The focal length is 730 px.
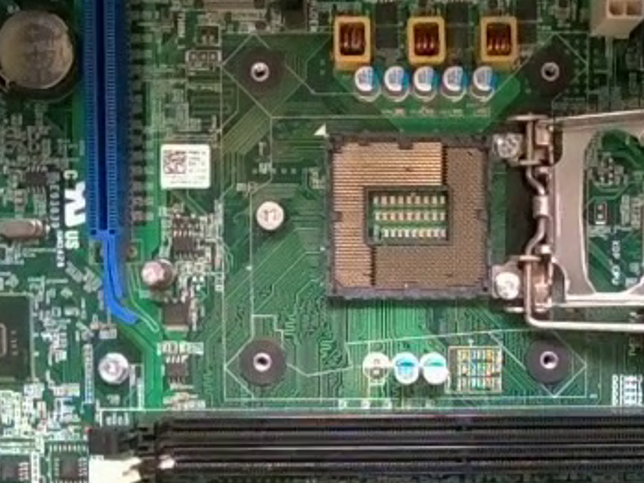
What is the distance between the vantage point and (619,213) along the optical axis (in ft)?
0.620

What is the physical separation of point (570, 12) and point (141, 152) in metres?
0.117

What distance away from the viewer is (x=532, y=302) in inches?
7.28

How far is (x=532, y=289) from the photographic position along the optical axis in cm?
18.5

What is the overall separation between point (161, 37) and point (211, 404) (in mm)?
96

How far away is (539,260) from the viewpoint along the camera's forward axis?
0.605 feet

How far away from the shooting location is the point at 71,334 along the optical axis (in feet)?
0.637

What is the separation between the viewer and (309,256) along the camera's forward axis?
192mm

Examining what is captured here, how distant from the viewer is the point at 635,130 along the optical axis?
0.179 metres

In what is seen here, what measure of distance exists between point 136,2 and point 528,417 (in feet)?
0.485

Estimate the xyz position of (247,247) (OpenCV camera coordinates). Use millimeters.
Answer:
(-19, 2, 193)

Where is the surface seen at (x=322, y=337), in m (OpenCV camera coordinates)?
(0.000, 0.025, 0.190)

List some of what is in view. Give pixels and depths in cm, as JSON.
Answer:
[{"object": "open CPU socket", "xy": [413, 211], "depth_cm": 19.1}]

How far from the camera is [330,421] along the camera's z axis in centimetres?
18.4

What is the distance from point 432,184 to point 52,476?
0.126 metres
